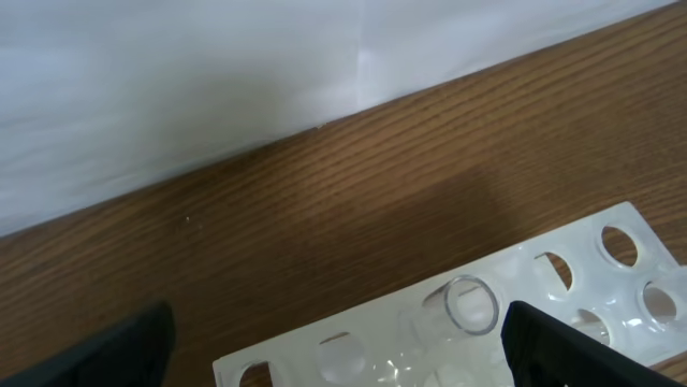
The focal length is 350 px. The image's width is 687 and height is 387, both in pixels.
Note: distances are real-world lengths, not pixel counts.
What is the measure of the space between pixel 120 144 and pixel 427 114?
21.8cm

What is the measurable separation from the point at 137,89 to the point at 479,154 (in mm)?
227

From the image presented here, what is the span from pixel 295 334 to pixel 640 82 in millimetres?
332

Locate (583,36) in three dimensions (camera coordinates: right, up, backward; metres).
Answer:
(0.215, 0.138, -0.300)

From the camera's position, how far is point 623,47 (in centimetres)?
29.3

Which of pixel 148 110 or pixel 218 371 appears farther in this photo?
pixel 148 110

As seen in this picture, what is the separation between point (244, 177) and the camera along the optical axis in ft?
0.84

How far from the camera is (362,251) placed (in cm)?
23.1

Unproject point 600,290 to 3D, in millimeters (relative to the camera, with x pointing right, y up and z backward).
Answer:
(98, -36, -128)

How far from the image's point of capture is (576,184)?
24.5 cm

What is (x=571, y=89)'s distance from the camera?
0.28m

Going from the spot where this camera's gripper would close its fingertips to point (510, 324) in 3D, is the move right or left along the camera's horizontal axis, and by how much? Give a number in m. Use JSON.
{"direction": "right", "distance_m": 0.046}

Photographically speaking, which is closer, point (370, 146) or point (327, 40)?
point (327, 40)

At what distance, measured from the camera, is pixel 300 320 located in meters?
0.22

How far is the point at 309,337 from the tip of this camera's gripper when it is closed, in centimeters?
3.8

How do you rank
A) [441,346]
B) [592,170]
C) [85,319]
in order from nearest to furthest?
[441,346]
[85,319]
[592,170]

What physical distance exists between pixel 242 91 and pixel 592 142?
0.26m

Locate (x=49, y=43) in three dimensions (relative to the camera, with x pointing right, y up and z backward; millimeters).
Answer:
(-125, 66, -151)

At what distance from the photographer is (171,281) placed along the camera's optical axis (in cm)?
23.1

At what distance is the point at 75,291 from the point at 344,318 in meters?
0.20

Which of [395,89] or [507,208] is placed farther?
[395,89]

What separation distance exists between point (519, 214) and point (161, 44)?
0.785 ft

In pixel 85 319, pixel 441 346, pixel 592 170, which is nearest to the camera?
pixel 441 346

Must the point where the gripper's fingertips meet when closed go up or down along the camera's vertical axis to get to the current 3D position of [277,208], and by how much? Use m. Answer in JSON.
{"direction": "up", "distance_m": 0.026}

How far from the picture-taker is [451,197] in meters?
0.24

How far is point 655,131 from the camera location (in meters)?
0.26

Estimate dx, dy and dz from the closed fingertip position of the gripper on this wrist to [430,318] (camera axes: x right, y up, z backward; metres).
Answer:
(0.035, -0.011, -0.034)
